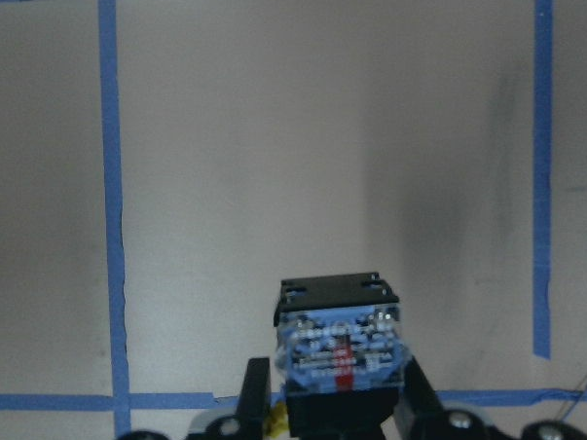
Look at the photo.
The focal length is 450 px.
Could you estimate how far the spot at pixel [174, 274] is from the camera? Tell me briefly. In camera coordinates, the spot at pixel [174, 274] has a depth of 262 mm.
Work out how far the spot at pixel [452, 4] is from the camera's viewpoint. Tell me briefly. Along the camera's viewing axis, the spot at pixel [452, 4] is 247 mm out.
Guess how far the spot at pixel [383, 166] is from the lens. Tell me briefly. The spot at pixel [383, 166] is at a depth of 253 mm.
